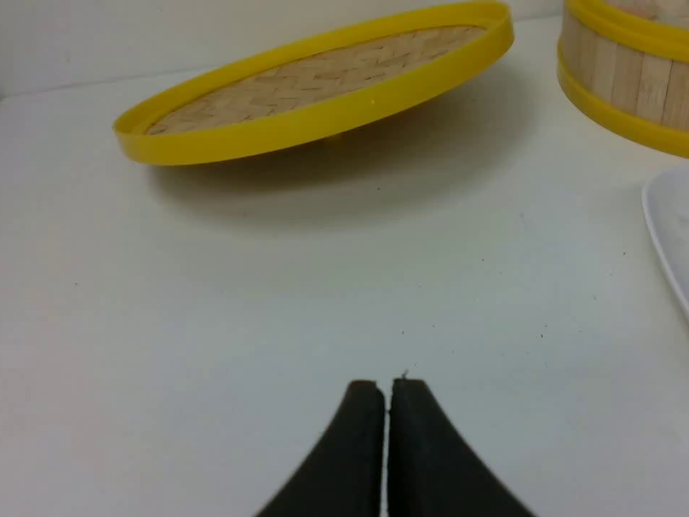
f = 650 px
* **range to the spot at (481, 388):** 0.272 m
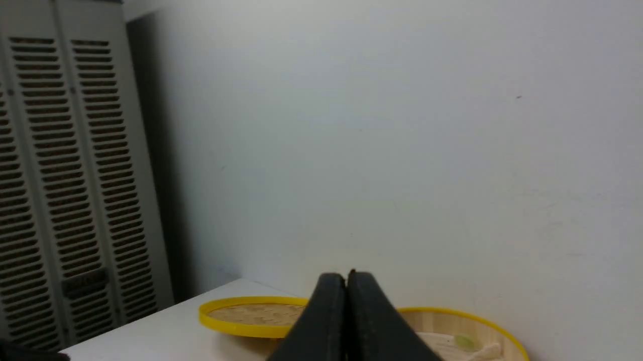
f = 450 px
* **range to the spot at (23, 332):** 0.945 m
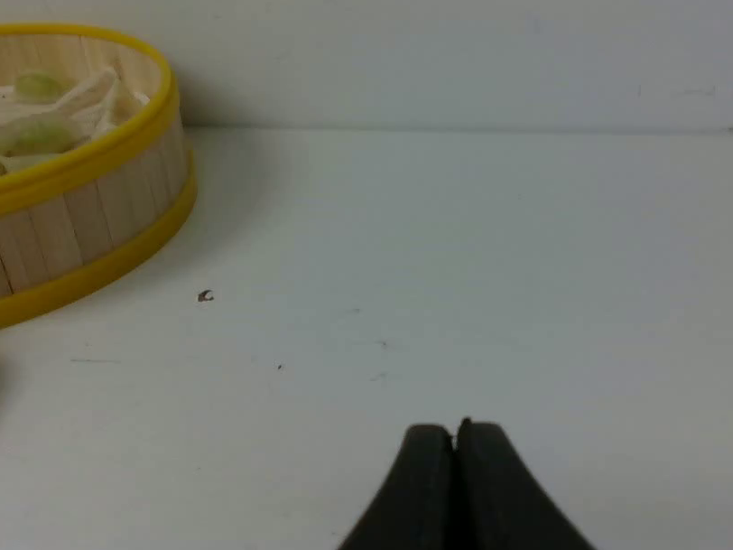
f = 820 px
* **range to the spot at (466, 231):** 0.458 m
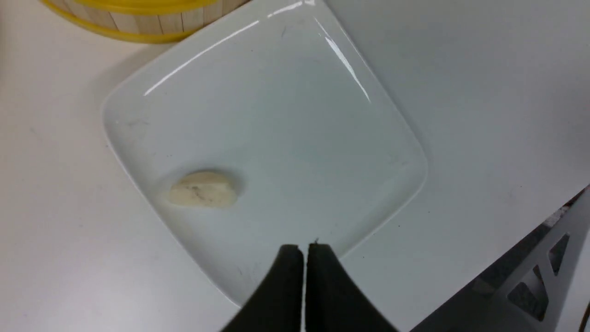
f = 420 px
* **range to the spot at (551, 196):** 0.453 m
